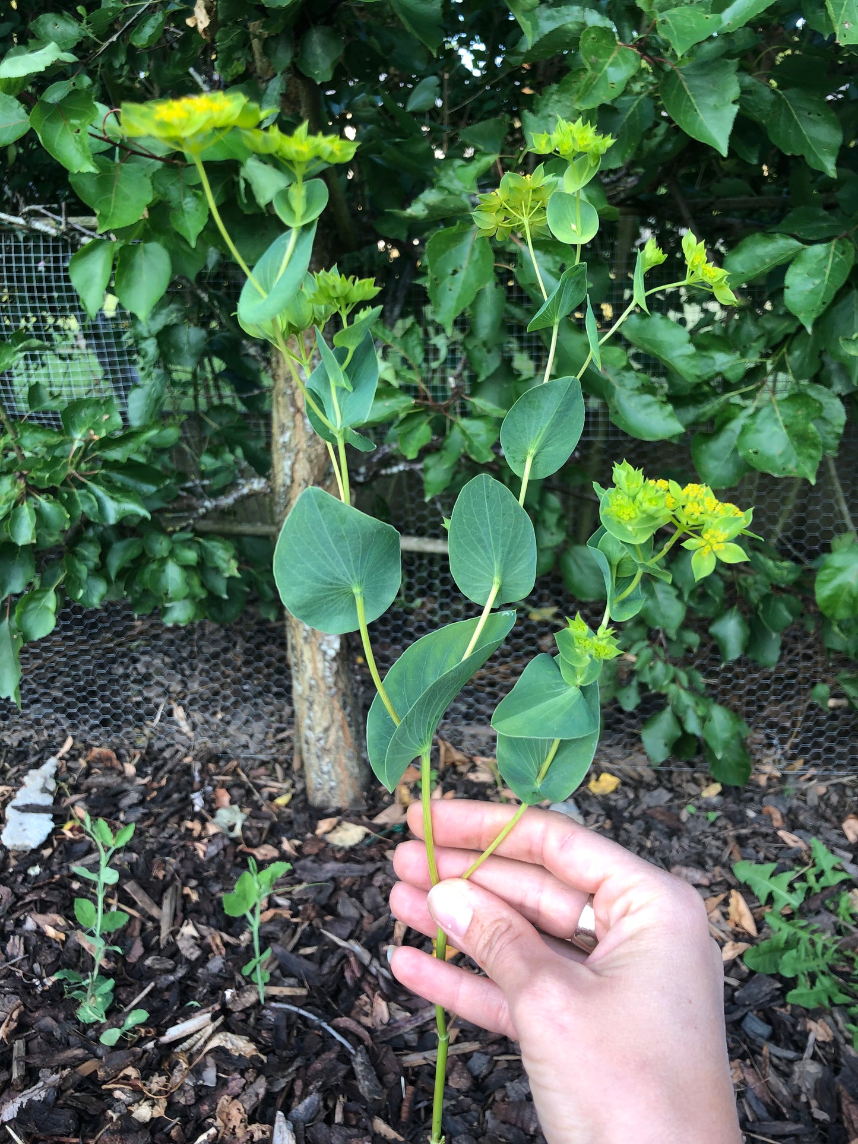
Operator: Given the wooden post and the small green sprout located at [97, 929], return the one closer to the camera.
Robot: I'd say the small green sprout.
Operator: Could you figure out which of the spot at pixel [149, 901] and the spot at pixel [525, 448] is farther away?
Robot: The spot at pixel [149, 901].
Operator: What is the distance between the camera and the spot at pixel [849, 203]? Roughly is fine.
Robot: It's 686 mm away.
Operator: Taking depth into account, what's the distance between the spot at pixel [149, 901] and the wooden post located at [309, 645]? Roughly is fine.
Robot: approx 253 mm
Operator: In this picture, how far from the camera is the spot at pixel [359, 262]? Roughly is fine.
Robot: Close to 865 mm.
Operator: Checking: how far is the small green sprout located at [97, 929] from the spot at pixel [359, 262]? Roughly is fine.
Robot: ~577 mm
